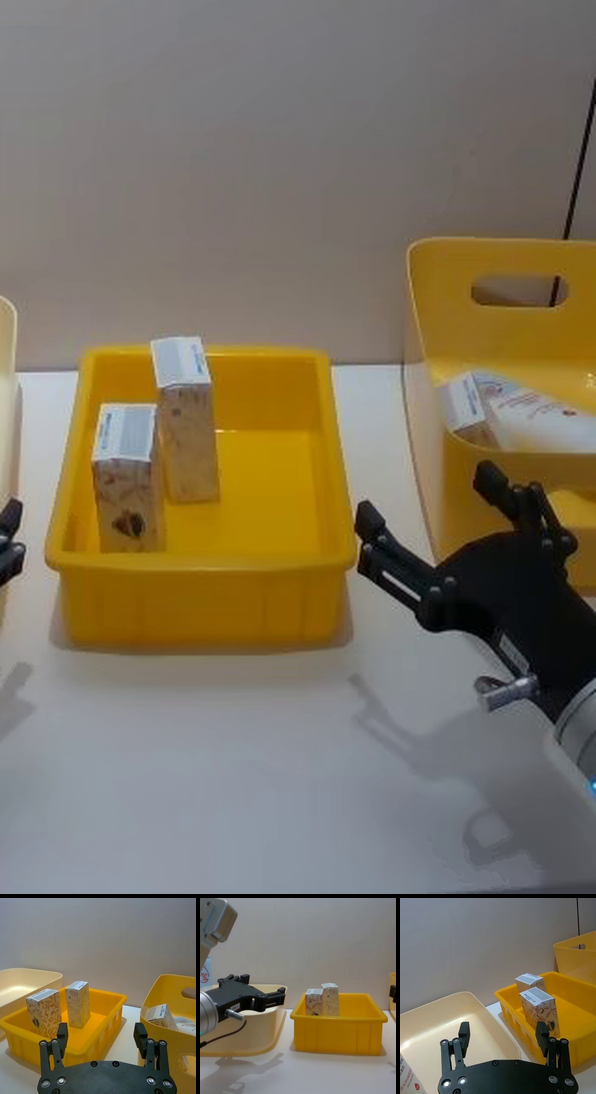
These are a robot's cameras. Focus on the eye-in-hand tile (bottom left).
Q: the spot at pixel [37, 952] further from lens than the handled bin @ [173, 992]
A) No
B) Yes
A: B
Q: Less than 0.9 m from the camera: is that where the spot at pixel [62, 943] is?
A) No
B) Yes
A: B
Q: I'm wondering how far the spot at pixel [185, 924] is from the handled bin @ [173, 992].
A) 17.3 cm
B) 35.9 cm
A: A
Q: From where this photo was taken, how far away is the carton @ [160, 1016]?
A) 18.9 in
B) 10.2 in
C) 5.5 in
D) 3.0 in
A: B
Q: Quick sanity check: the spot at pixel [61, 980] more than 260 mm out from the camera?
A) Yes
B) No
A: A
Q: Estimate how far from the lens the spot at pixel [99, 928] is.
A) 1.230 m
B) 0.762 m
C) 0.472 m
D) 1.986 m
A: C
